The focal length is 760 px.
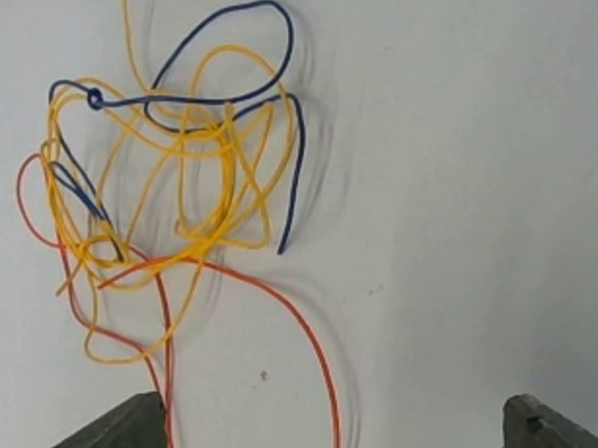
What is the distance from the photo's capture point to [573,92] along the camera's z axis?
20.3 centimetres

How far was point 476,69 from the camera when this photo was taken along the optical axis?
0.748ft

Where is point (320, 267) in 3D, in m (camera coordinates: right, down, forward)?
(0.007, 0.015, 0.262)

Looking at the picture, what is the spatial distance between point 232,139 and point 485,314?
0.136m

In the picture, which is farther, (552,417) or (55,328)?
(55,328)

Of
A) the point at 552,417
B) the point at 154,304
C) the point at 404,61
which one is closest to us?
the point at 552,417

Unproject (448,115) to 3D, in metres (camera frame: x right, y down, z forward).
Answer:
(0.045, -0.032, 0.232)

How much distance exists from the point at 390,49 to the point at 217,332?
0.407ft

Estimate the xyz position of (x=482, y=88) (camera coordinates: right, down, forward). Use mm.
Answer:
(53, -39, 225)

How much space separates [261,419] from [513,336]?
0.353 ft

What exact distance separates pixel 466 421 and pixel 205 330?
128 mm

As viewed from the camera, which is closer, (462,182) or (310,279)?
(462,182)

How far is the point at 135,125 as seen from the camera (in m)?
0.367

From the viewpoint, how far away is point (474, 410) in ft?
0.679

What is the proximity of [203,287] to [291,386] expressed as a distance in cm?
6.6

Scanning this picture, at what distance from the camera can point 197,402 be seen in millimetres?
301

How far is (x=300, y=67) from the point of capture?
11.28 inches

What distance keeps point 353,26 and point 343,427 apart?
136 millimetres

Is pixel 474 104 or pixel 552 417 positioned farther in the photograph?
pixel 474 104

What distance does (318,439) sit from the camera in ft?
0.818

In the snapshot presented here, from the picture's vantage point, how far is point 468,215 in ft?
0.723

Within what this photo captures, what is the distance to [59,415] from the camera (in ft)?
1.263

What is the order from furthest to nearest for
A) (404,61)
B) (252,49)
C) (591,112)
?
1. (252,49)
2. (404,61)
3. (591,112)
